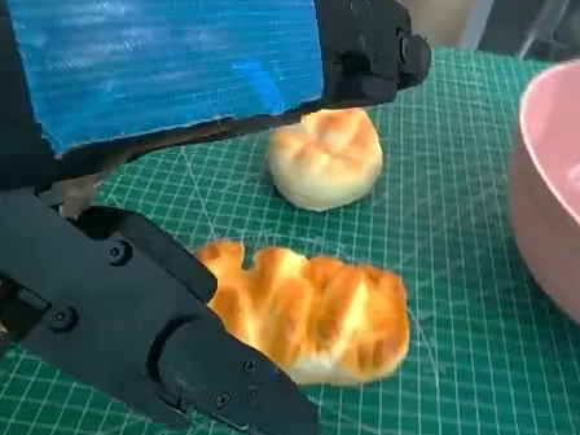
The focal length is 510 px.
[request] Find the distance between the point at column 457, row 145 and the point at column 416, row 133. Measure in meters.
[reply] approx. 0.032 meters
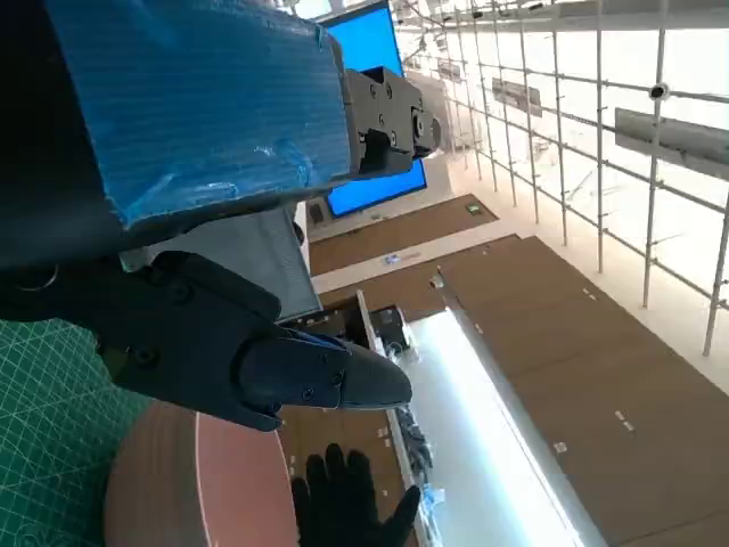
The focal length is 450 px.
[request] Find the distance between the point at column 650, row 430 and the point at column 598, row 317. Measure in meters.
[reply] approx. 0.927 meters
